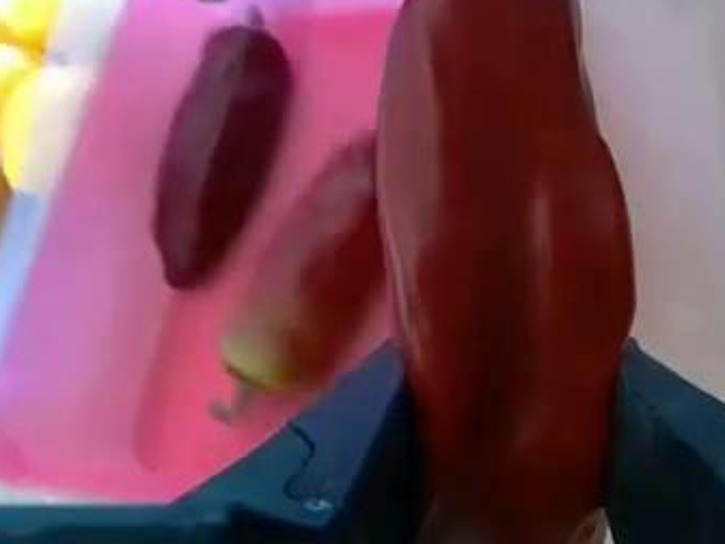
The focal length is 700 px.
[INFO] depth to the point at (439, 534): 9 centimeters
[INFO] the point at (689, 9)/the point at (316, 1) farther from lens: the point at (316, 1)
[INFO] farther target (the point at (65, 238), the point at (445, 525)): the point at (65, 238)
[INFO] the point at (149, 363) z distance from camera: 32 centimeters
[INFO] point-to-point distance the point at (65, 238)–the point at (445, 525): 24 centimeters
